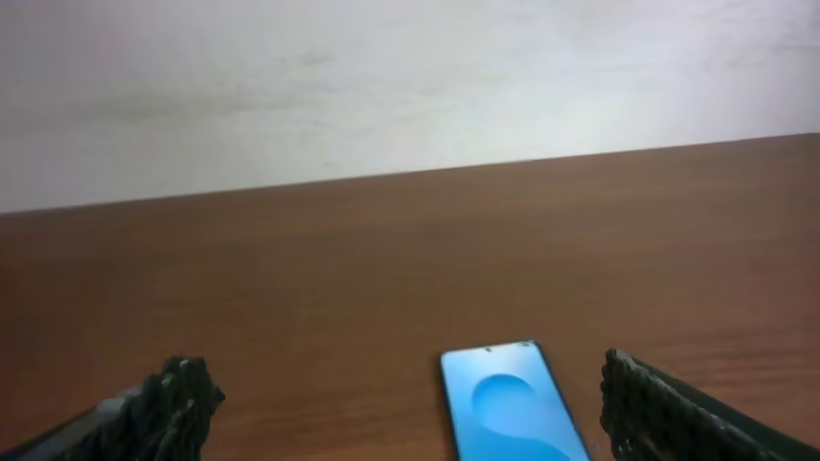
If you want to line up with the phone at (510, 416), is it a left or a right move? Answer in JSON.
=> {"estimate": "right"}
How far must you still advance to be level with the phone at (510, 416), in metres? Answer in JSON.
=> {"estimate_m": 0.114}
